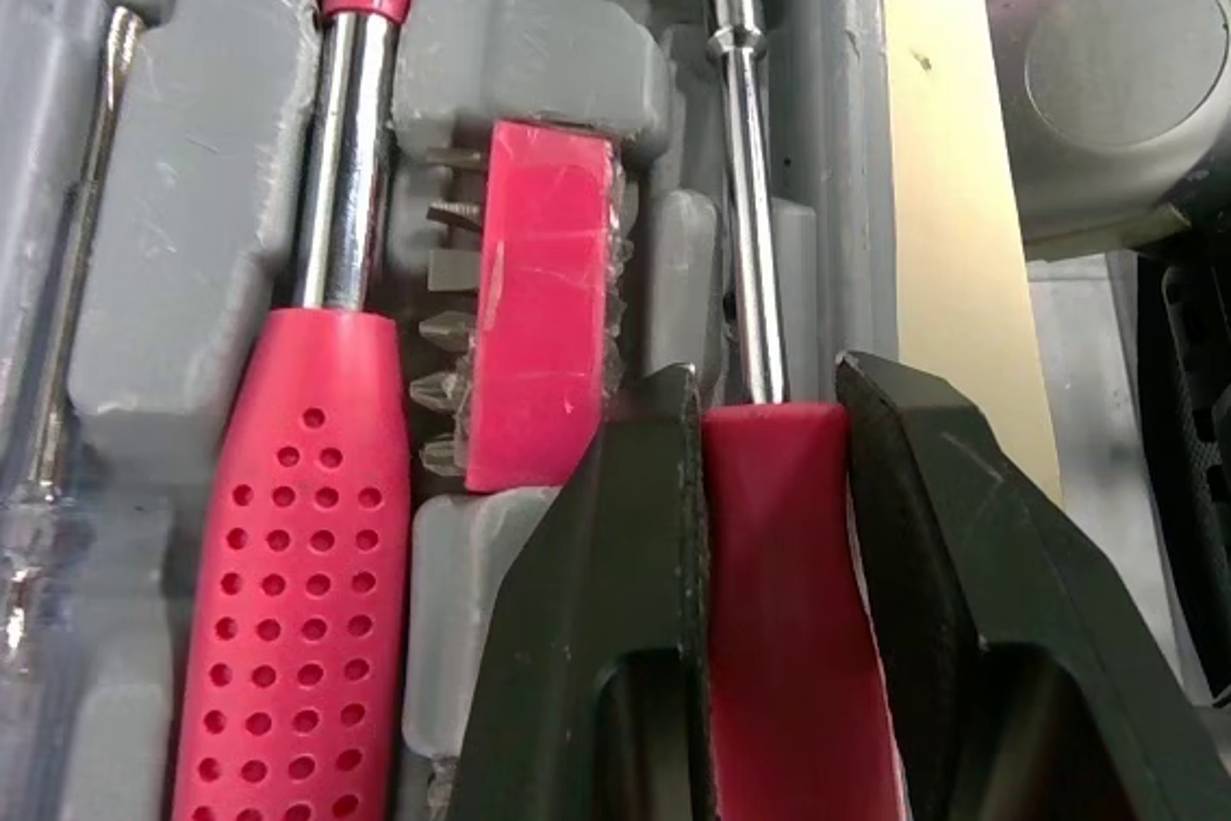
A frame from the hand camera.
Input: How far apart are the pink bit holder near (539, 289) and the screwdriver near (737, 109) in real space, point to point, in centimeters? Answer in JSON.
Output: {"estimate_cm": 3.7}
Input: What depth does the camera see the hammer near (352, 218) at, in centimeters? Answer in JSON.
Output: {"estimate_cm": 10.4}
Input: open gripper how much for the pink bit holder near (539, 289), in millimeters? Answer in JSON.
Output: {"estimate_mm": 16}
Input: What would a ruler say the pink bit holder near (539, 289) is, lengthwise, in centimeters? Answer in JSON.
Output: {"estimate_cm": 4.5}
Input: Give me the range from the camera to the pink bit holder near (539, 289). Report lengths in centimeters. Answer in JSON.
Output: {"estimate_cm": 10.4}
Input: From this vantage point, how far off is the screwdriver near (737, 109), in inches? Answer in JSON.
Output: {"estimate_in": 4.6}
